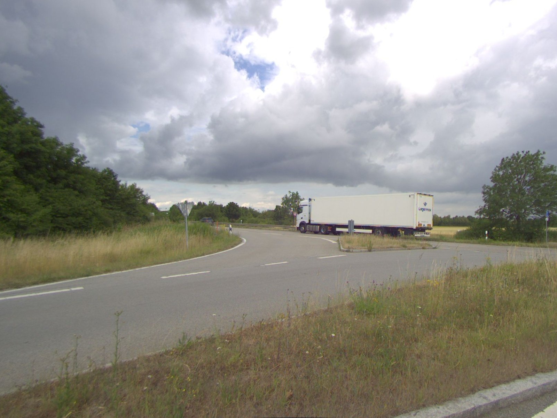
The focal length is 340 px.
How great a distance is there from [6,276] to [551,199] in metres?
38.4

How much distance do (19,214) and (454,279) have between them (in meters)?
22.7

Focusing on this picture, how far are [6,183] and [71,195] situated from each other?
4.30m

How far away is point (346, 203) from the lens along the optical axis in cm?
3452

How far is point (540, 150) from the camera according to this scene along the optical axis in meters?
31.6

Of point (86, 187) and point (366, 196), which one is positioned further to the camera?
point (366, 196)

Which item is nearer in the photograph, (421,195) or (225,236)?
(225,236)

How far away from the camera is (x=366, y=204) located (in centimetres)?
3237

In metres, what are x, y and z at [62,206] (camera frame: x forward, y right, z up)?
(23.44, -14.20, 0.14)

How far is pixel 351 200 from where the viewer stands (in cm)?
3396

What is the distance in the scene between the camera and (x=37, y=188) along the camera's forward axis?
2355cm

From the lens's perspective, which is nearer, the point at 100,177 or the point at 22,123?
the point at 22,123

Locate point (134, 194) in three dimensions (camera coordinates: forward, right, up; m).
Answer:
(39.28, -16.01, 1.56)

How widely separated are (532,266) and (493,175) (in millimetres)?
28699

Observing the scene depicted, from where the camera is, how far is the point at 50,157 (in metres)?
26.2

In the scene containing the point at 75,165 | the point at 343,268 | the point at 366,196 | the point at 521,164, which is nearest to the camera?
the point at 343,268

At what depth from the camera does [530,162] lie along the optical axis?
31468mm

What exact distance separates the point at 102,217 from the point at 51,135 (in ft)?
23.9

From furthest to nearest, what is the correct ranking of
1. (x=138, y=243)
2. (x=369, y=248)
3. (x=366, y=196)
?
(x=366, y=196) > (x=138, y=243) > (x=369, y=248)

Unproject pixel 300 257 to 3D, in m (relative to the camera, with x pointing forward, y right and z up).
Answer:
(12.48, 0.81, -1.69)

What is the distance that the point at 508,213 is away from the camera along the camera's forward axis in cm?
3334

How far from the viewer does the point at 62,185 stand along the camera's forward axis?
25194 mm

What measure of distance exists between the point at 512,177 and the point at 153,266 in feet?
112
